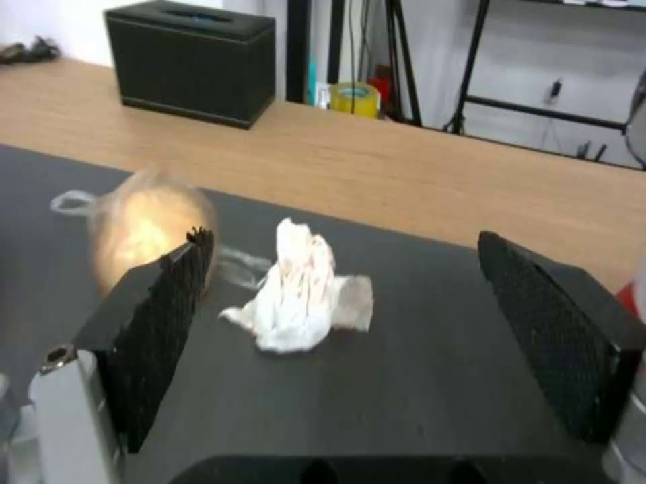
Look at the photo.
which nearer the point at x=595, y=23 or the ball at pixel x=141, y=228	the ball at pixel x=141, y=228
the point at x=451, y=441 compared to the point at x=293, y=146, nearer	the point at x=451, y=441
depth at the point at x=426, y=101	100 inches
nearer the camera, the point at x=495, y=154 or the point at x=313, y=396	the point at x=313, y=396
depth of the point at x=151, y=92	19 inches
